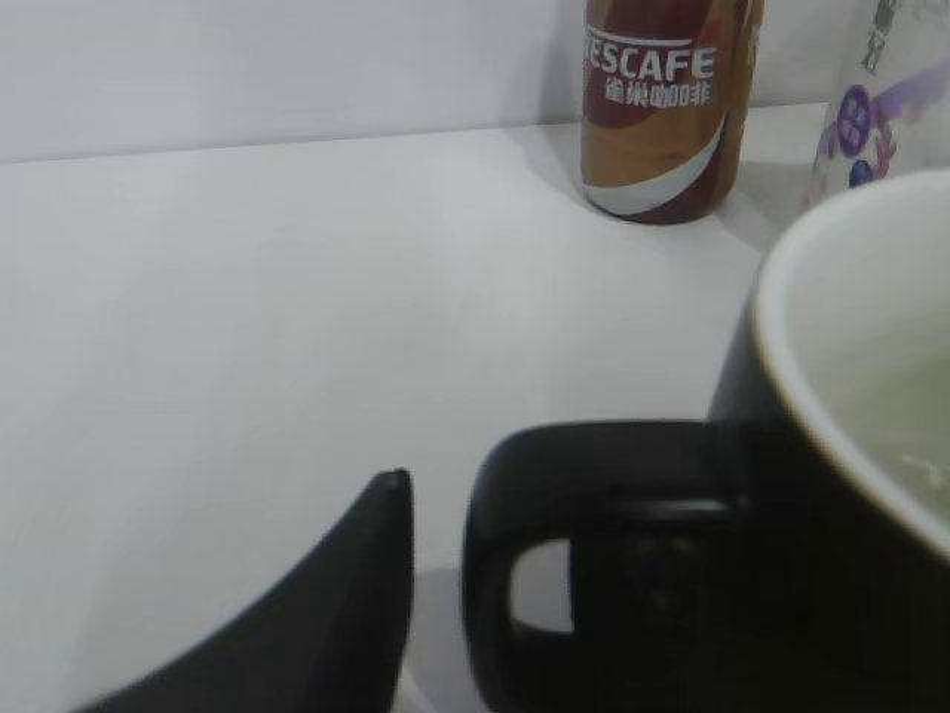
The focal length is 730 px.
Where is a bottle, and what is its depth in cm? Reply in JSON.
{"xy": [668, 63], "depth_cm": 22.7}
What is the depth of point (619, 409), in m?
0.190
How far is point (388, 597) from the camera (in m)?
0.100
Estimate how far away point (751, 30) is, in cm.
23.0
